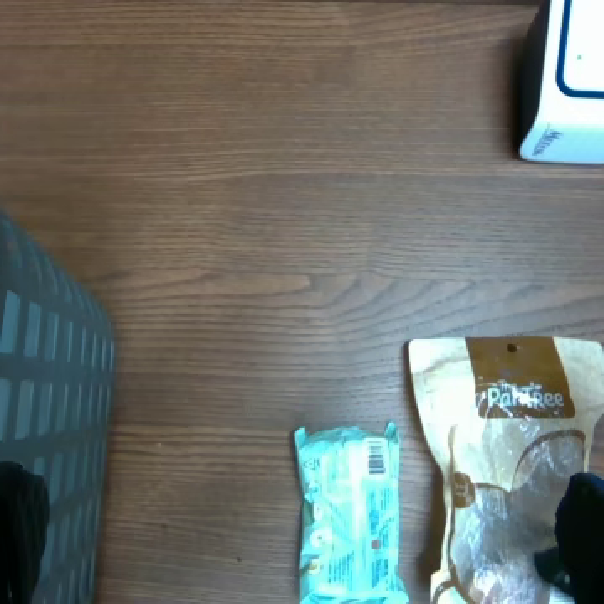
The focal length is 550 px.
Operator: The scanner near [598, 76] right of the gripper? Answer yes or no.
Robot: Yes
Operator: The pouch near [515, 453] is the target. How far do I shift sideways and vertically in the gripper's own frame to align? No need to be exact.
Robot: You'd move 15 centimetres right and 19 centimetres down.
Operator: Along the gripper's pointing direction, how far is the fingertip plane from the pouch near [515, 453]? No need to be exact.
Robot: The pouch near [515, 453]: 23 centimetres.
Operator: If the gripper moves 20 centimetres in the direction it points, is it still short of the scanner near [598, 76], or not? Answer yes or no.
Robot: Yes
